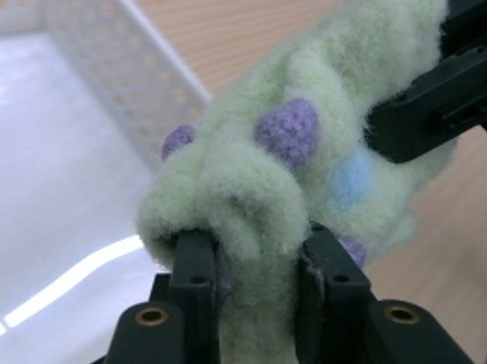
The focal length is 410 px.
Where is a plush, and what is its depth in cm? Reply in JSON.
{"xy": [272, 168], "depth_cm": 8.2}
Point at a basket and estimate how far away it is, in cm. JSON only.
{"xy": [6, 103], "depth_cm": 26.6}
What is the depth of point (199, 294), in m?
0.072
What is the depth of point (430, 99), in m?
0.102
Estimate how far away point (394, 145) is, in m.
0.106
